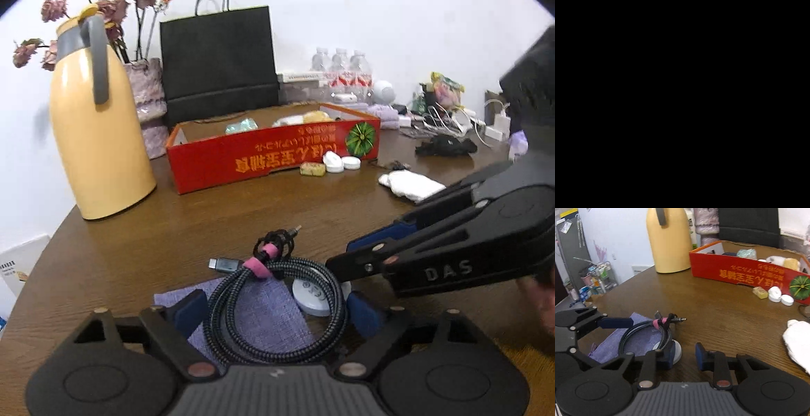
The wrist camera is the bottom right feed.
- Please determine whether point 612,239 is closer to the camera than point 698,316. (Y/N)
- N
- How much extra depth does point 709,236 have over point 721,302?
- 25.4 cm
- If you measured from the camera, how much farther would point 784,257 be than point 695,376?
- 17.4 cm
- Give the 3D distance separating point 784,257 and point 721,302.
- 32.4 cm
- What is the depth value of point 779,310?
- 20.1 cm
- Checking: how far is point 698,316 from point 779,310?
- 15.8 cm
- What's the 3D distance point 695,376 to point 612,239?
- 154.2 cm
